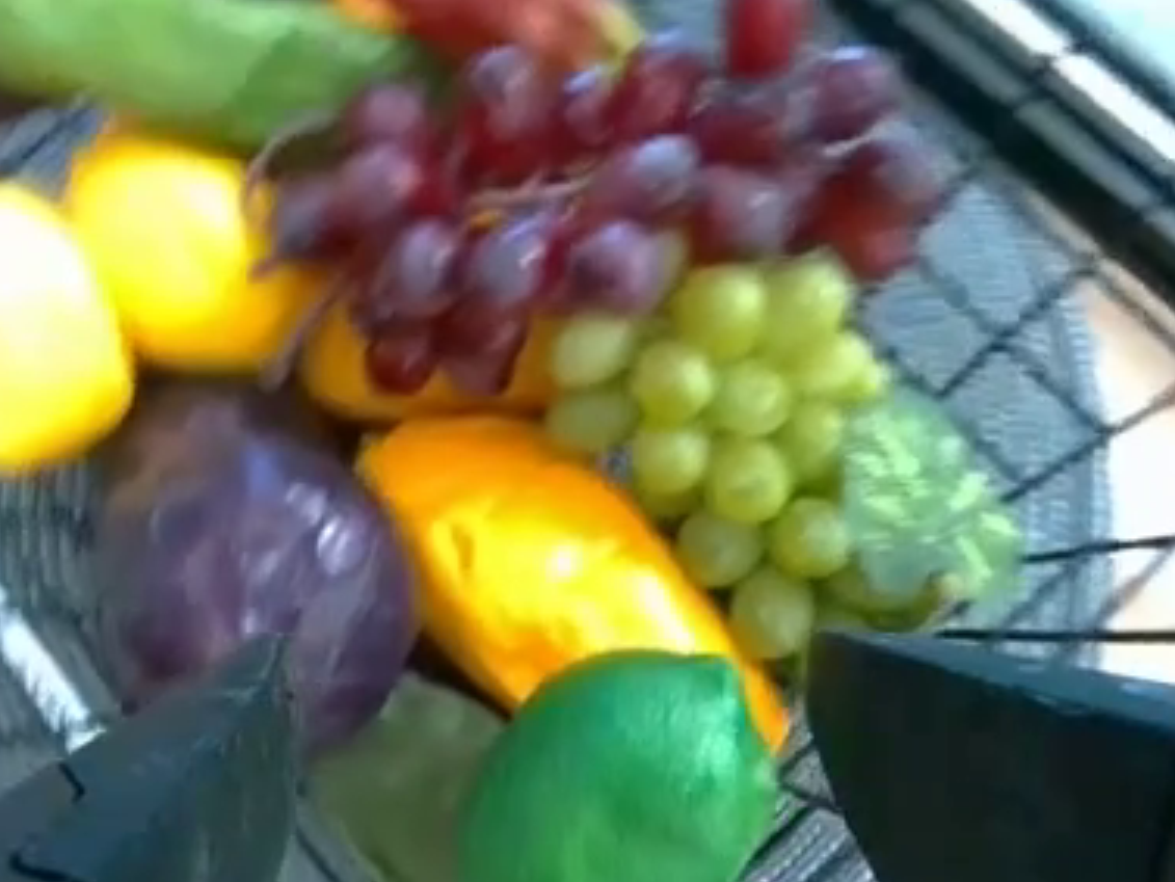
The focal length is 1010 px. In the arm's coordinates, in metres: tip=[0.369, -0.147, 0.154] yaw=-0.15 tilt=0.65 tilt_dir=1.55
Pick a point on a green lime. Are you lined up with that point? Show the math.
Green lime: pixel (621, 802)
Spot straight below the gripper: (565, 719)
Gap right in the picture ~ 0.009 m
Gap up in the picture ~ -0.014 m
Picture right, in the arm's axes = (cos(yaw), sin(yaw)) = (cos(-0.15), sin(-0.15)) = (0.989, -0.149)
Picture up, in the arm's axes = (-sin(yaw), cos(yaw)) = (0.149, 0.989)
Move = gap right * picture right + gap up * picture up = 0.009 * (0.989, -0.149) + (-0.014) * (0.149, 0.989) = (0.007, -0.015) m
Target = tip + move = (0.369, -0.147) + (0.007, -0.015) = (0.376, -0.162) m
Length of the move = sqrt(0.007**2 + (-0.015)**2) = 0.017 m
Lined up (within 0.02 m)? 0.017 < 0.02, so yes
